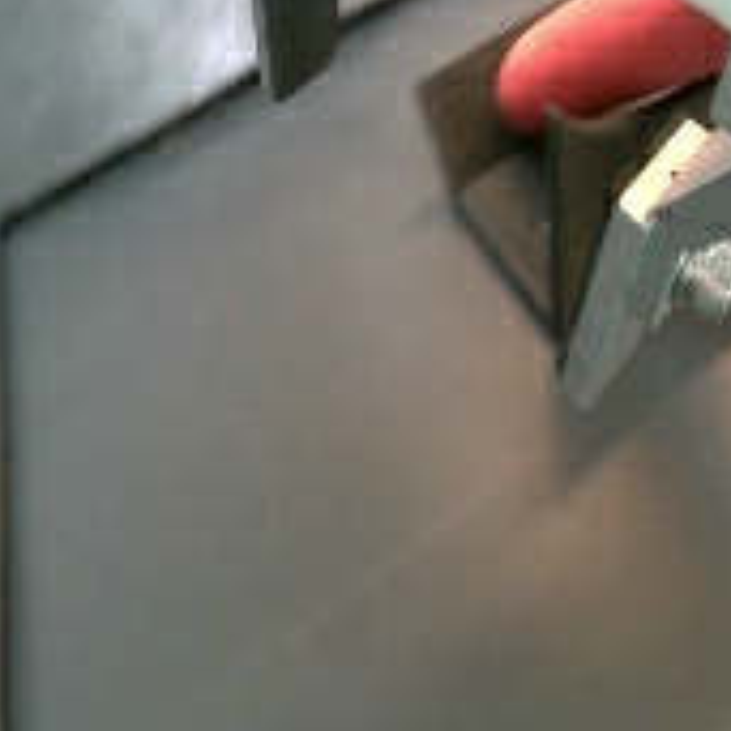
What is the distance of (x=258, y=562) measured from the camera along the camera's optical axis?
0.750 feet

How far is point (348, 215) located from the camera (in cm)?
31.1

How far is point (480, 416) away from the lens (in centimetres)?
23.7

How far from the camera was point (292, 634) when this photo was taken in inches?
8.35

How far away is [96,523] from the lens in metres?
0.253

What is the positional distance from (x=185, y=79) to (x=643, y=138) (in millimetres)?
265

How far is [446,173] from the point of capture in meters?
0.289

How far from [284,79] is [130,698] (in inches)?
5.97

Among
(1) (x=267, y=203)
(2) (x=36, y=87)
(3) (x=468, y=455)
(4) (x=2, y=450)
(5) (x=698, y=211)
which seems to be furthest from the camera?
(2) (x=36, y=87)

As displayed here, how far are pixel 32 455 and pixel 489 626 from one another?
193mm

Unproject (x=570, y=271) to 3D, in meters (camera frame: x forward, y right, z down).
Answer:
(0.224, 0.070, -0.024)

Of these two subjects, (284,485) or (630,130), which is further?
(284,485)

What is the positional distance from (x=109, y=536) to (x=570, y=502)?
0.537 feet

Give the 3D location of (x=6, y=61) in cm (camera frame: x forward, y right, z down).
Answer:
(36.4, -19.6, -12.5)

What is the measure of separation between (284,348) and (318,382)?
0.075ft

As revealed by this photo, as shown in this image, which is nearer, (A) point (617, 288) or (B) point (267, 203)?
(A) point (617, 288)

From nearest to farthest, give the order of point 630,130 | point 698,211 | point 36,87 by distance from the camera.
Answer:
point 698,211 < point 630,130 < point 36,87

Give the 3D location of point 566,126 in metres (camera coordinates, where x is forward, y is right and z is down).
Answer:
(0.192, 0.059, -0.053)

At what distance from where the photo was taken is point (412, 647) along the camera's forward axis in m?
0.201

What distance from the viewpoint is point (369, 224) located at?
0.305m

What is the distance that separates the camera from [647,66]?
0.649ft

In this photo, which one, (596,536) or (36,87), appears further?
(36,87)

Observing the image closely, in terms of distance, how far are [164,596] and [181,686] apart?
2.7 centimetres
